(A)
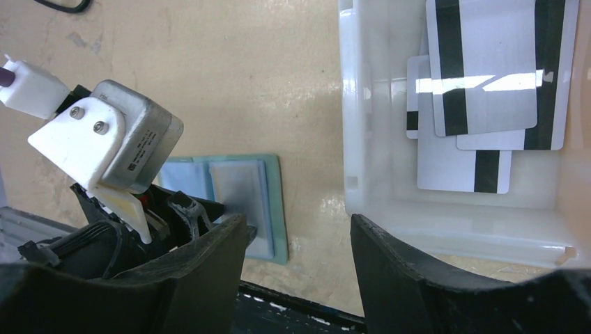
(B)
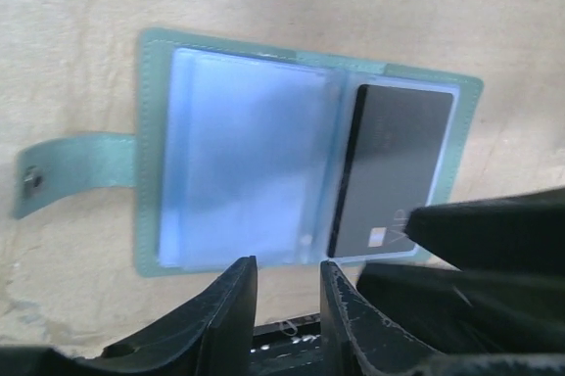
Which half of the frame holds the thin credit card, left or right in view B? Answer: right
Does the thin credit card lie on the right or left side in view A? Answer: right
